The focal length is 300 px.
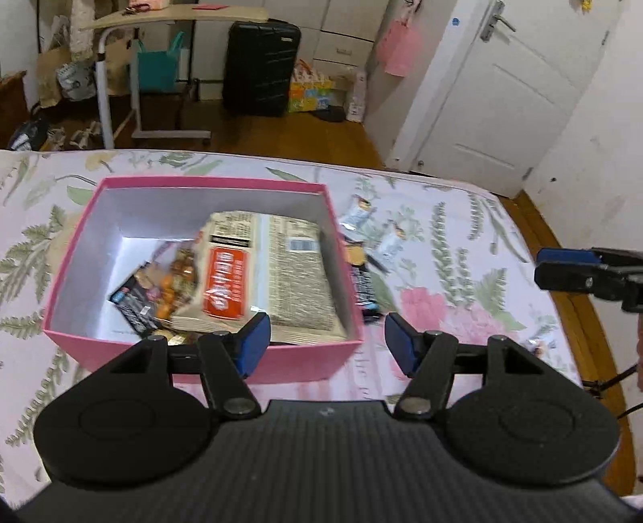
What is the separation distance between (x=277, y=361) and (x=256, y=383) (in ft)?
0.242

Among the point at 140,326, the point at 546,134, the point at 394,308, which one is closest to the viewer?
the point at 140,326

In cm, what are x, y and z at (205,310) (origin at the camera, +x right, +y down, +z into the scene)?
(-10.2, 5.3, 23.8)

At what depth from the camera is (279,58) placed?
129.2cm

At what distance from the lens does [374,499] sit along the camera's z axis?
0.035 m

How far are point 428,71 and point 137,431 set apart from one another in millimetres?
1417

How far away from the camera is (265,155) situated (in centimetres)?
131.6

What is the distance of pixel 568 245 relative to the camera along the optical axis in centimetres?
130.7

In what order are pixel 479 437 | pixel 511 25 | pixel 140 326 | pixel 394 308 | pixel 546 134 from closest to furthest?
pixel 479 437 < pixel 140 326 < pixel 394 308 < pixel 511 25 < pixel 546 134

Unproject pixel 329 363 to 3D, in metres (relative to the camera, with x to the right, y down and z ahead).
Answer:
(0.004, 0.105, 0.262)

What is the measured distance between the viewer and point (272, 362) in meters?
0.239

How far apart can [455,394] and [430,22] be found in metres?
1.433

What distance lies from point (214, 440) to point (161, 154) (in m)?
0.584

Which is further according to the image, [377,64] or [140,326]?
[377,64]

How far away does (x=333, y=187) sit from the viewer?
0.541m

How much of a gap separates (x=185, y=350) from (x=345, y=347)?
16.8 cm

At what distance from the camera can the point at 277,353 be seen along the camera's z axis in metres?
0.223

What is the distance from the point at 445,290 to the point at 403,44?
4.185 ft

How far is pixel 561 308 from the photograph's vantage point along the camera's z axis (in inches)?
46.78

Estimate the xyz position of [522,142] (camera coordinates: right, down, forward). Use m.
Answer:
(1.138, -0.609, 1.380)

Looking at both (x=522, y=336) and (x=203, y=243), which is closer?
(x=203, y=243)

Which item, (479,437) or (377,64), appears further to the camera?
(377,64)

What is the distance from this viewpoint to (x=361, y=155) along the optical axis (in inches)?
59.84
